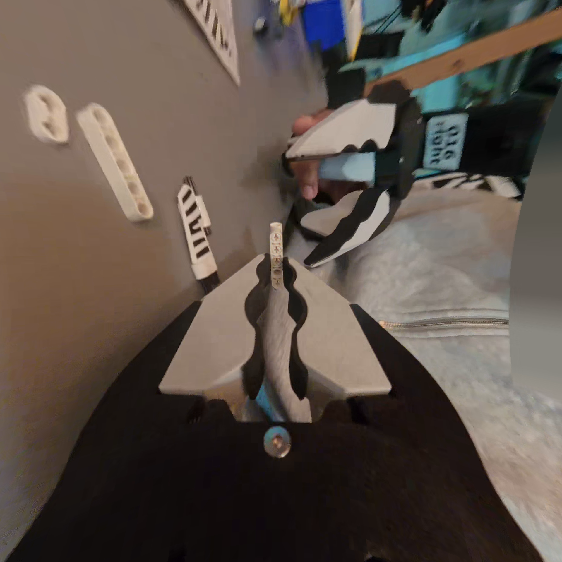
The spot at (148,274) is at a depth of 4.0 inches.
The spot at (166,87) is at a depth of 4.8 inches.
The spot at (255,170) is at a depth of 8.1 inches.
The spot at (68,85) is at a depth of 3.2 inches.
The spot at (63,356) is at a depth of 2.9 inches.
